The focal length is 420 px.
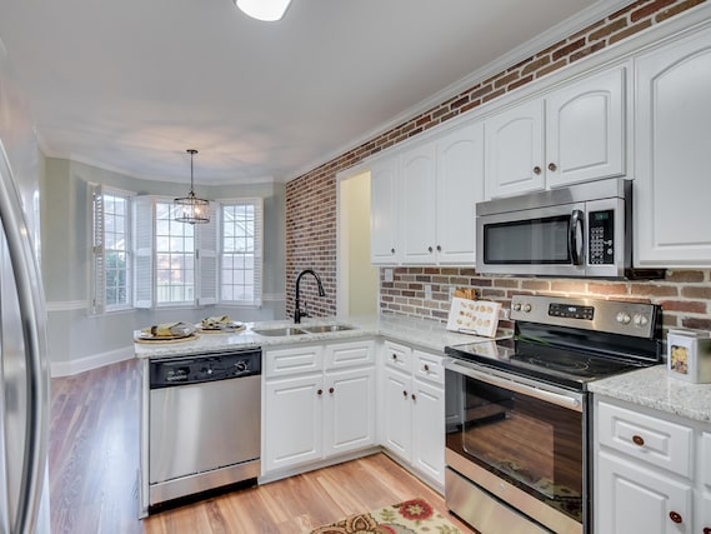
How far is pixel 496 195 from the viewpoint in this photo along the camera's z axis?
92.1 inches

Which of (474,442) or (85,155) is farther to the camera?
(85,155)

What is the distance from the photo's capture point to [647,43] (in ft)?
5.51

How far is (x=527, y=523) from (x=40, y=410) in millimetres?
1927

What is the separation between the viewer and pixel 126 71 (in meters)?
2.69

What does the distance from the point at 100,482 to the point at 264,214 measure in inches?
161

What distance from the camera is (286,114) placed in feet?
11.5

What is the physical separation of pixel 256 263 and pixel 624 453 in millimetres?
5187

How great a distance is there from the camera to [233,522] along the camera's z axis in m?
2.19

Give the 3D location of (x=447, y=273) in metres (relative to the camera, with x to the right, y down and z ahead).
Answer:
(0.67, 0.05, 3.08)

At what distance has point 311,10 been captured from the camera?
209 cm

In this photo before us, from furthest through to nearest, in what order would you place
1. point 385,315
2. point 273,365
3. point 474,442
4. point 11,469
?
point 385,315
point 273,365
point 474,442
point 11,469

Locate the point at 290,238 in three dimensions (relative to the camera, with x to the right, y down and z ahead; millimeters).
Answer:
(-912, -401, 5843)

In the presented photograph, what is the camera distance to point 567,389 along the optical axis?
5.41ft

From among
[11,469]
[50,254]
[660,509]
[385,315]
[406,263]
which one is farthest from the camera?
[50,254]

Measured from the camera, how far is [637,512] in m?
1.45

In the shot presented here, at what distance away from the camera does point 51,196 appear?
4.71m

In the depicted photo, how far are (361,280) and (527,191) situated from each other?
8.73 feet

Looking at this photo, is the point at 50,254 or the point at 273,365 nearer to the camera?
the point at 273,365

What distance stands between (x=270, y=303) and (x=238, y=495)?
374 cm

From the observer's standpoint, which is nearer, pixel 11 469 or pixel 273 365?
pixel 11 469

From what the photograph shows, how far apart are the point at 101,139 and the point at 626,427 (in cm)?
476

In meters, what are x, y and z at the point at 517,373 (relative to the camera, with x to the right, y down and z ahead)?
(0.70, 0.46, 1.85)
